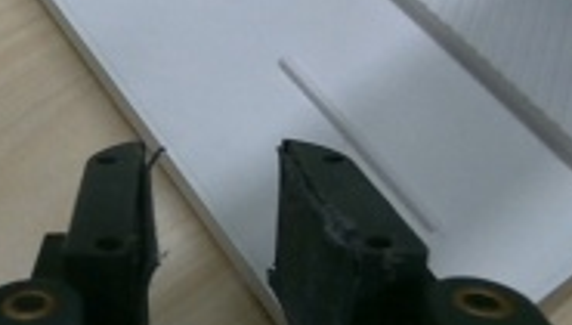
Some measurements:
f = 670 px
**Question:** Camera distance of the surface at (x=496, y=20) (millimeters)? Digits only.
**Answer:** 182

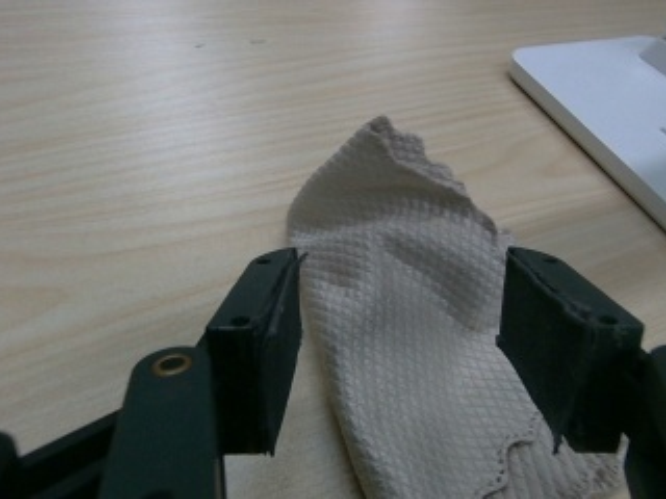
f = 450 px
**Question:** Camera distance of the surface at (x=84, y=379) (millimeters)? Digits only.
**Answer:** 131

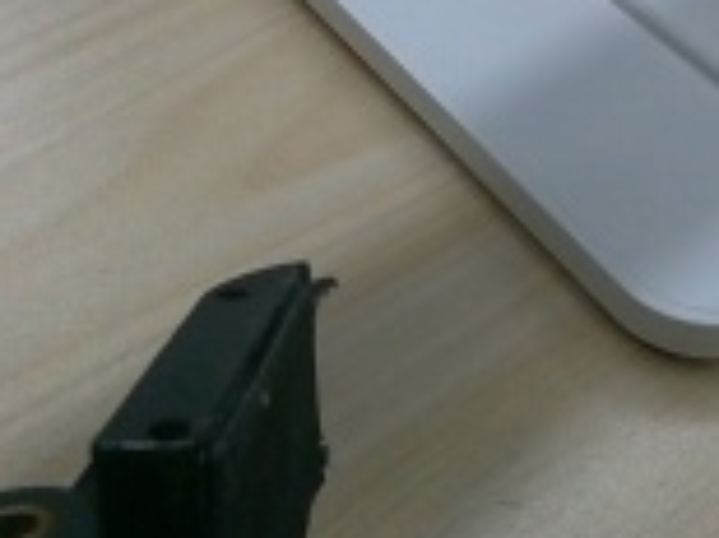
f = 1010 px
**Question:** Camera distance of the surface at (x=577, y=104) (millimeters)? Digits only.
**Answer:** 156

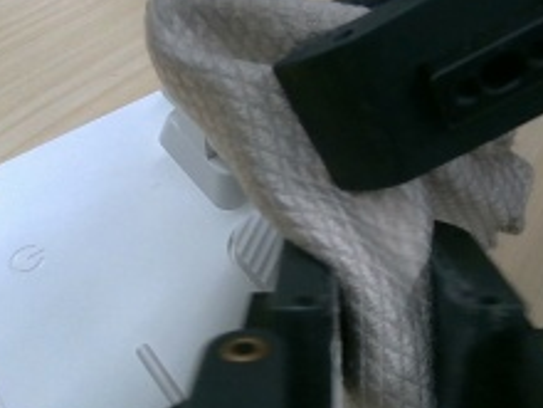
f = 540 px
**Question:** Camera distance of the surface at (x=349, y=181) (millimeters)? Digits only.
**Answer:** 73

